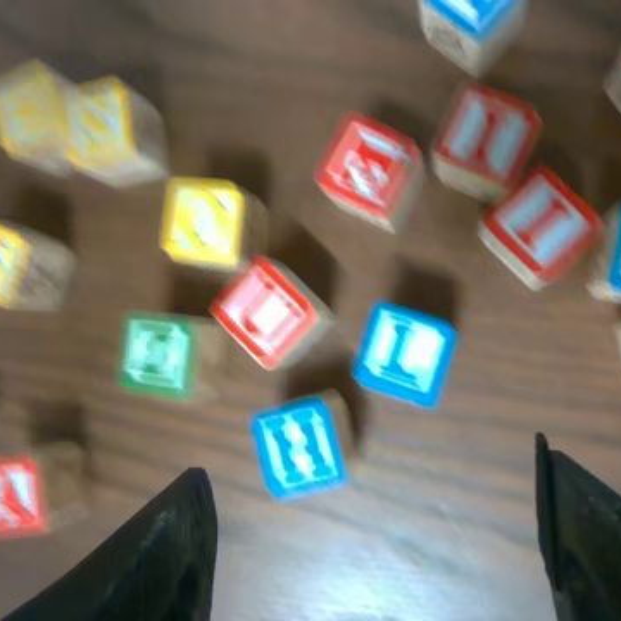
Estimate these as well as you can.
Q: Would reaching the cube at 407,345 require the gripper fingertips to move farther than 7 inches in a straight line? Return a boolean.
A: False
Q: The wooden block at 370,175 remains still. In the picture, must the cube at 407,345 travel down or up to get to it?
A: Up
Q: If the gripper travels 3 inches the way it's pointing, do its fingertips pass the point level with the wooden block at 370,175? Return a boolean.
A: False
